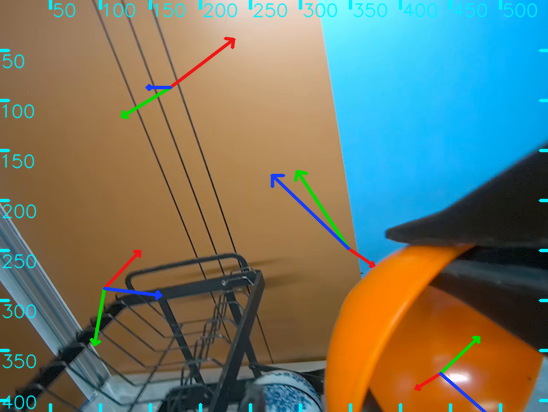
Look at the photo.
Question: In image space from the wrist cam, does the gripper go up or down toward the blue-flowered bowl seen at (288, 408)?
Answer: Down

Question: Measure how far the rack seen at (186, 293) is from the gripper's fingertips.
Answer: 326 mm

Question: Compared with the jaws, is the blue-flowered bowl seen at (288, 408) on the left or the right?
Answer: Left

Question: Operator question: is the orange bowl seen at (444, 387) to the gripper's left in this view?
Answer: Nope

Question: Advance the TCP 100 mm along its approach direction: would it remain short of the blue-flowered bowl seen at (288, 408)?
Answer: Yep

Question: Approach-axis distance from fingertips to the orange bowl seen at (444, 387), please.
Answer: 33 mm

